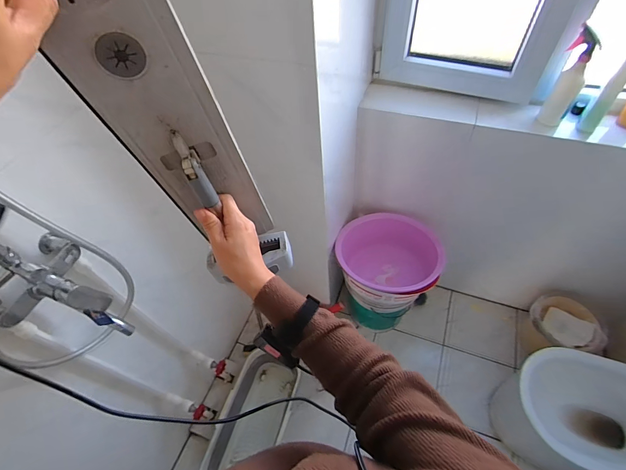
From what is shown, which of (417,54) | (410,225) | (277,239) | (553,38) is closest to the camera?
(277,239)

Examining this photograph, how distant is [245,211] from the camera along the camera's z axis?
53.9cm

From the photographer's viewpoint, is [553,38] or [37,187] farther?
[553,38]

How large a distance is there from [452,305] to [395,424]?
4.647 ft

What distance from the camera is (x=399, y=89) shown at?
1.195 m

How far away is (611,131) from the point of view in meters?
0.950

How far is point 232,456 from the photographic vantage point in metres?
1.314

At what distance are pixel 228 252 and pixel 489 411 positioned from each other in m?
1.390

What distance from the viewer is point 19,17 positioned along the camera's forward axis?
22.5cm

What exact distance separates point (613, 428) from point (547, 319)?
40.8 centimetres

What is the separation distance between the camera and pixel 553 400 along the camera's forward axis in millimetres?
1171

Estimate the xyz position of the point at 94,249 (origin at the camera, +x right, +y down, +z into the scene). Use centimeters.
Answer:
(-42.6, 2.8, 65.6)

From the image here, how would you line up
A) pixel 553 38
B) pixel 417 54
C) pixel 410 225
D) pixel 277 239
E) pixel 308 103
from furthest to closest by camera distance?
pixel 410 225 → pixel 417 54 → pixel 553 38 → pixel 308 103 → pixel 277 239

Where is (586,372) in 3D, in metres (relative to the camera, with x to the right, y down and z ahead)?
(0.908, 0.457, 1.115)

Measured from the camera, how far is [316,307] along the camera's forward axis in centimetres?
46.4

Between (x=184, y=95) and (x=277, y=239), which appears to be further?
(x=277, y=239)

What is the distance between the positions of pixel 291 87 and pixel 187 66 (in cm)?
41.4

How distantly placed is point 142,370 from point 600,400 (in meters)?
1.441

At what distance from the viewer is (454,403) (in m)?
1.465

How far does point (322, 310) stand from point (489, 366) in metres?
1.366

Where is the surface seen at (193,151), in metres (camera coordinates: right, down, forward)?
(-0.148, -0.103, 0.416)

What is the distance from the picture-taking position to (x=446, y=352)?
1542 millimetres

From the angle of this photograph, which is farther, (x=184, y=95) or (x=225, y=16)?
(x=225, y=16)
